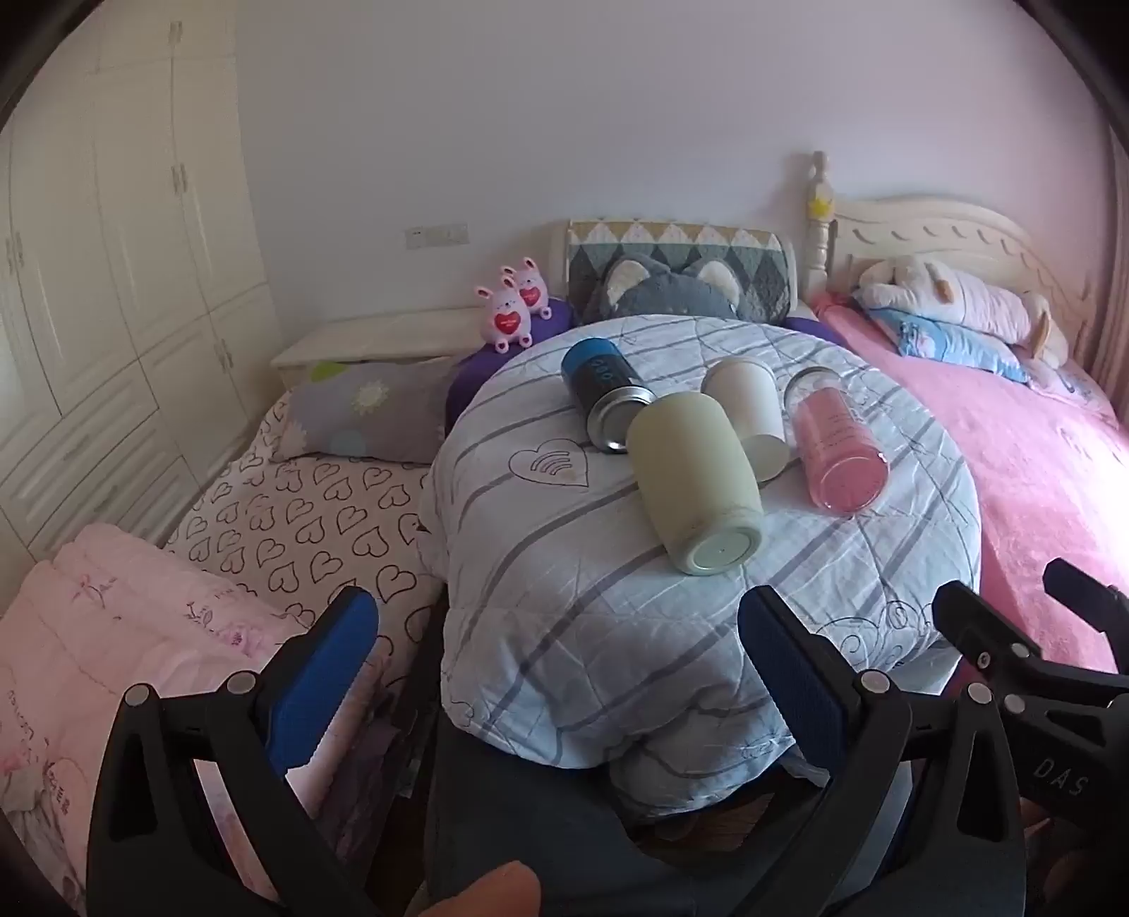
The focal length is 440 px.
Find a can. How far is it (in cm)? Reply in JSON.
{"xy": [609, 393], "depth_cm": 34.1}
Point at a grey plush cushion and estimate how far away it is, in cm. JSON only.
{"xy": [382, 412], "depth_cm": 112.3}
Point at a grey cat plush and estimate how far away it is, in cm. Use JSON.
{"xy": [641, 284], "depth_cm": 109.1}
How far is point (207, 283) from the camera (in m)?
1.301
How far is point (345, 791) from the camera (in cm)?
42.6
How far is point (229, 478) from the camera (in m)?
1.123
